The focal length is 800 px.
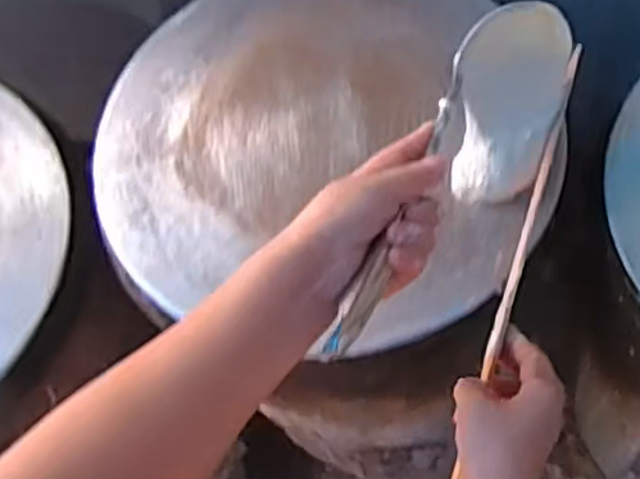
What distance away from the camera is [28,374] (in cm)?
69.0

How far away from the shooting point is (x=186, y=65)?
0.748m

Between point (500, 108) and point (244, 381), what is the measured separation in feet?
1.036

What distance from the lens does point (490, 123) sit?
0.629 m

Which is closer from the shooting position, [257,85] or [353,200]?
[353,200]

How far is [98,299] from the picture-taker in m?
0.715

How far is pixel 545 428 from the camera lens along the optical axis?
475 mm

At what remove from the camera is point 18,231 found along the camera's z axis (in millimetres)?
703

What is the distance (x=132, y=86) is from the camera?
75.2 cm

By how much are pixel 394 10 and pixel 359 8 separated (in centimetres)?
3.0

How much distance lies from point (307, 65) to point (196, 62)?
0.099 m

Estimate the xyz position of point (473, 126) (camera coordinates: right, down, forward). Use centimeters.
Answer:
(12.2, -8.9, 63.3)

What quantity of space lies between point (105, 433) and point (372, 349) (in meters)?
0.244

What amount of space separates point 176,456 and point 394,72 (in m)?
0.401

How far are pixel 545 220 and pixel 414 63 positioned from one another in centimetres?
18.2

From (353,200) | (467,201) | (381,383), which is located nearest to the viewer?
(353,200)

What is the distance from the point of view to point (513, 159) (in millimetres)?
622

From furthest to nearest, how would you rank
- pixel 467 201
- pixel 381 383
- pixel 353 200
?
pixel 381 383, pixel 467 201, pixel 353 200

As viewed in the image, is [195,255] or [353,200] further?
[195,255]

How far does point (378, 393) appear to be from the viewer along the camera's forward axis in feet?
2.380

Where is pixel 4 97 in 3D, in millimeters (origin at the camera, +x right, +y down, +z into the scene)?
(-254, -115, 767)

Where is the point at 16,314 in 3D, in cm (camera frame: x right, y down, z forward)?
(-22.2, 6.0, 67.3)
